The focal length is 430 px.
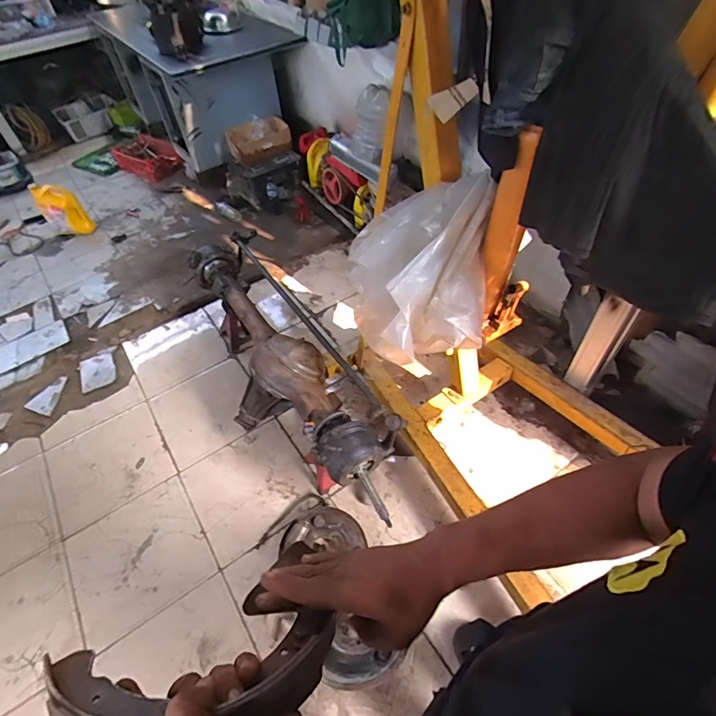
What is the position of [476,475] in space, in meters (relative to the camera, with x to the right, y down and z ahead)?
(0.417, 0.416, 1.525)

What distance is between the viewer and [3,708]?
1182mm

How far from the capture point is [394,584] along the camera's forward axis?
1.194 ft

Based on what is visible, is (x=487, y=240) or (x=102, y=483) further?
(x=102, y=483)

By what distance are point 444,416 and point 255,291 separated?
123.7 cm

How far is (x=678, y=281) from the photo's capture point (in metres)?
0.789

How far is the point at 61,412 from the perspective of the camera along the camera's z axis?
183.2 cm

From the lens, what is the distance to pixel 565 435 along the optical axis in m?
1.552

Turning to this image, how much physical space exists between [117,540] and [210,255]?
3.747 feet

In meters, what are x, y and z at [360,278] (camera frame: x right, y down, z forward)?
(0.007, -0.205, 1.112)

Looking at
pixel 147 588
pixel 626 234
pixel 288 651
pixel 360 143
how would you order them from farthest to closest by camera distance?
pixel 360 143 > pixel 147 588 > pixel 626 234 > pixel 288 651

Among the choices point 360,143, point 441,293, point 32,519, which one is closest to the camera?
point 441,293

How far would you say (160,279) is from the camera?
2.299 meters

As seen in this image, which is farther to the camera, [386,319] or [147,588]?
[147,588]

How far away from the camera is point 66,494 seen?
1.597 m

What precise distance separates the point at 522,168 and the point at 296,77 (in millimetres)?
2100

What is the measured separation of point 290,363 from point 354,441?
1.149 ft

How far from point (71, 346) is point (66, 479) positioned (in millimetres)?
728

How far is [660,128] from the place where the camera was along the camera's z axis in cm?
55.3

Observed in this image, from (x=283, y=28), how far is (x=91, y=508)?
7.990ft

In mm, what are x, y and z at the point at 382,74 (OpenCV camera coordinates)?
(110, -1268, 1936)

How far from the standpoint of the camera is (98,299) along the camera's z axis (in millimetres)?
2277
